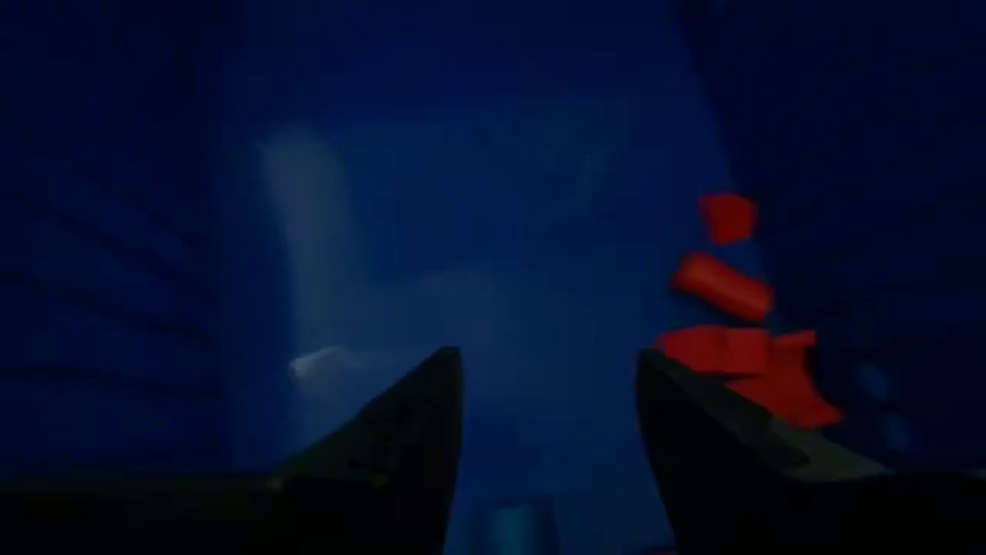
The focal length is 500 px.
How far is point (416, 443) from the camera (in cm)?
6.6
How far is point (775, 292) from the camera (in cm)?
36.8
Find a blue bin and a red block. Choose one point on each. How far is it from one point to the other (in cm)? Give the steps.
Blue bin: pixel (330, 187), depth ≈ 36.4 cm
Red block: pixel (727, 210), depth ≈ 37.9 cm
Difference across the image ≈ 29.7 cm
Depth difference = 37.9 - 36.4 = 1.5 cm
Straight-line distance = √(difference across the image² + depth difference²) = √(29.7² + 1.5²) = 29.7 cm
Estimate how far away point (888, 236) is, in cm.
27.4
